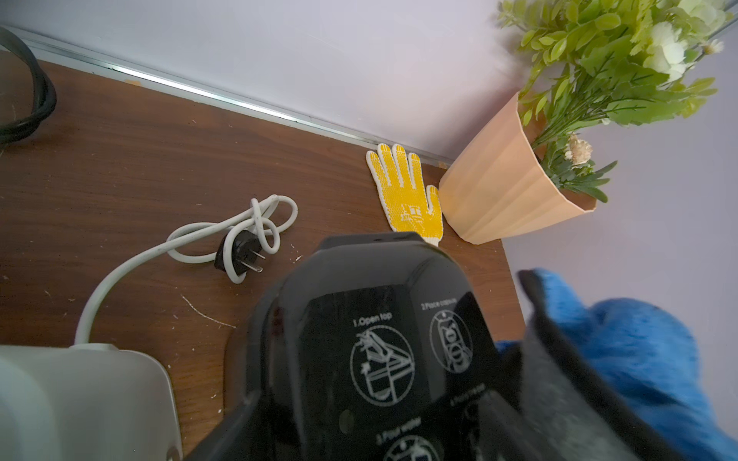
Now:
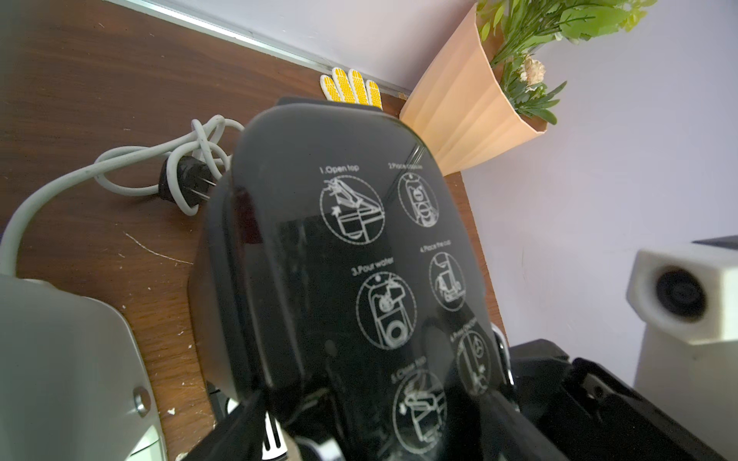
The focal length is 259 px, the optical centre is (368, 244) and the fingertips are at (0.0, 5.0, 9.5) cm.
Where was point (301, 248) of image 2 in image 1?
[328, 414]
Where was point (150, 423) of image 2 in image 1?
out of view
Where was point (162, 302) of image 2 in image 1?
[202, 364]
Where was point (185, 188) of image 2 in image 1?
[237, 260]
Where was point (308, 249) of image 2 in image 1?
[334, 414]
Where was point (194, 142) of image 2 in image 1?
[250, 220]
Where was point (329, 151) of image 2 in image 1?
[363, 300]
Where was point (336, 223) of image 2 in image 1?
[364, 383]
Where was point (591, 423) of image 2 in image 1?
out of view
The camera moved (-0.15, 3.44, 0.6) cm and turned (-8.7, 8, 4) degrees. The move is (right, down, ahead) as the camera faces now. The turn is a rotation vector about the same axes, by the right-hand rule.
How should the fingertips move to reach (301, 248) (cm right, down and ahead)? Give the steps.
Same point in image 1: (328, 414)
Lens distortion: small, but non-square pixels can throw off triangulation
Depth ≈ 7.8 cm
Right of the camera = (x - centre x) * depth / focal length = (301 - 368) * 7.8 / 259 = -2.0 cm
Down from the camera = (y - centre y) * depth / focal length = (248 - 244) * 7.8 / 259 = 0.1 cm
Offset = (right, down, depth) - fingertips = (-2.0, 0.1, 7.8) - (0.0, 5.0, 9.5) = (-2.0, -4.9, -1.7) cm
Between the fingers? no
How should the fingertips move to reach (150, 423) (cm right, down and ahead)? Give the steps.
Same point in image 1: out of view, so can't triangulate
Depth ≈ 20.1 cm
Right of the camera ≈ -17.1 cm
Down from the camera ≈ 13.1 cm
Offset = (right, down, depth) - fingertips = (-17.1, 13.1, 20.1) - (0.0, 5.0, 9.5) = (-17.1, 8.1, 10.6) cm
Between the fingers? no
